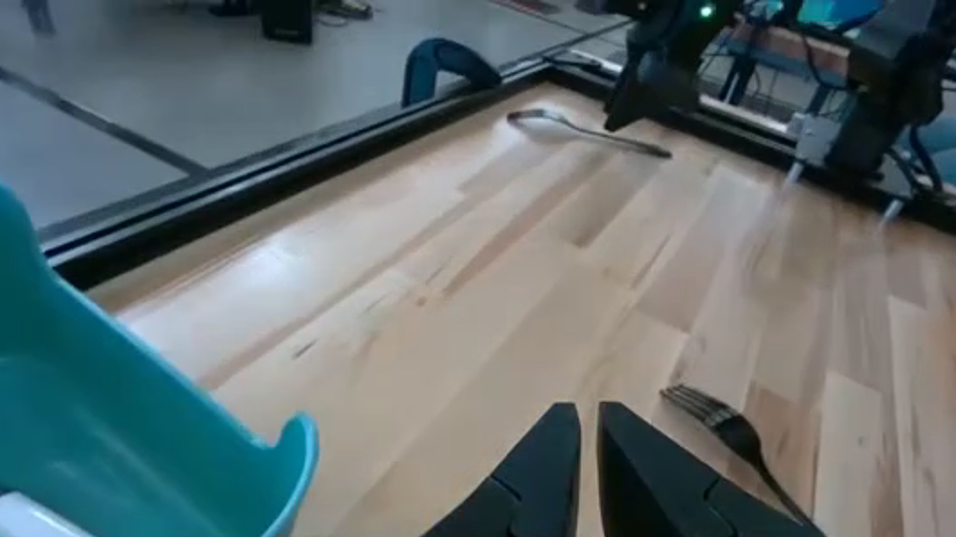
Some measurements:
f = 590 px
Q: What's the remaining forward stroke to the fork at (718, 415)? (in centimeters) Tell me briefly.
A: 17.6 cm along the approach axis.
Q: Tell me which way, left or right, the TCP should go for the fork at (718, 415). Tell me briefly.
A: Right, I think.
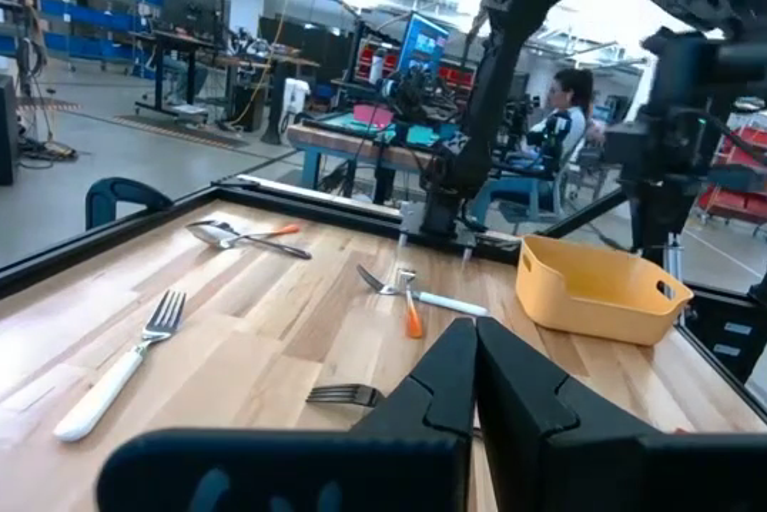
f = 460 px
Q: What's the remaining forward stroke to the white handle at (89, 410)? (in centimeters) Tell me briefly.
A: 14.8 cm along the approach axis.
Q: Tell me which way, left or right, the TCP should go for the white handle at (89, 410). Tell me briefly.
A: Left, I think.
